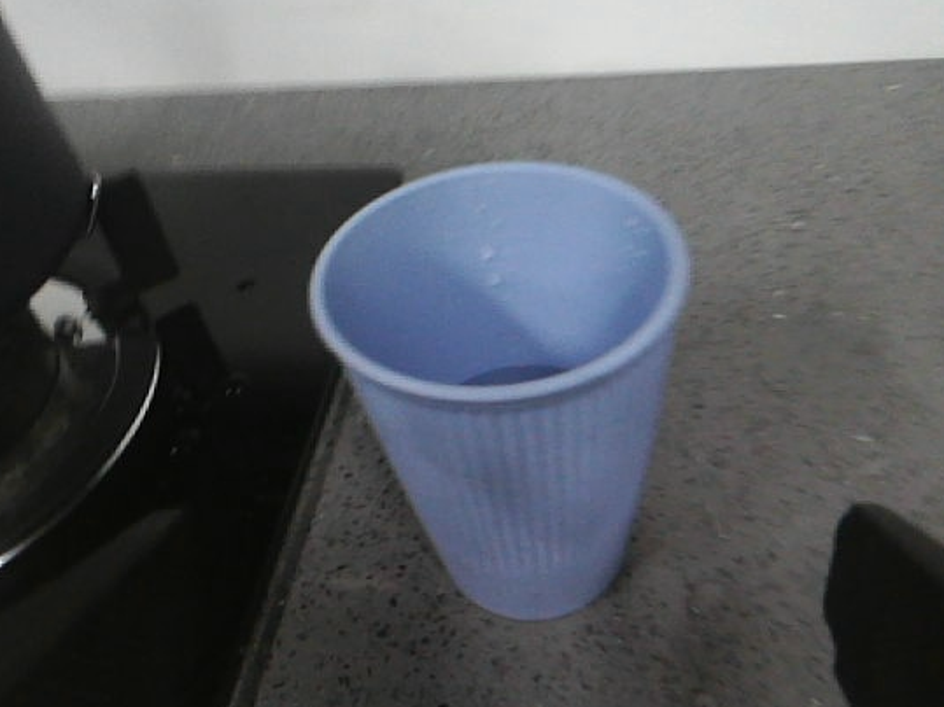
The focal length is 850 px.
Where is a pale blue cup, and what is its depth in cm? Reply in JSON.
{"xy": [494, 303], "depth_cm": 24.1}
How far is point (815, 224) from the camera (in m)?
0.368
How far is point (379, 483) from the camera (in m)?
0.283
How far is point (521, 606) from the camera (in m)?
0.235
